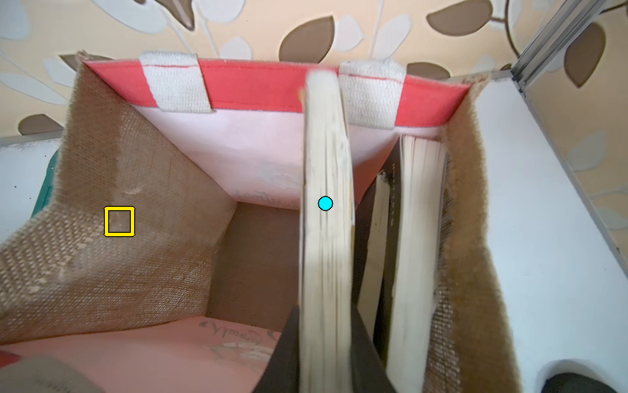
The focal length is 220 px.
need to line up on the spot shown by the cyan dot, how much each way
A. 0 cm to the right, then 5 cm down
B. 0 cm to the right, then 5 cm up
B.
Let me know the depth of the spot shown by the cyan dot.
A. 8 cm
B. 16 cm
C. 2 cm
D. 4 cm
A.
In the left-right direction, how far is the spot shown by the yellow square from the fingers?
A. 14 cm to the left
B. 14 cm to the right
A.
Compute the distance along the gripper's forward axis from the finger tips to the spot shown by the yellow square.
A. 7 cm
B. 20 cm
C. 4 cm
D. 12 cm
A.
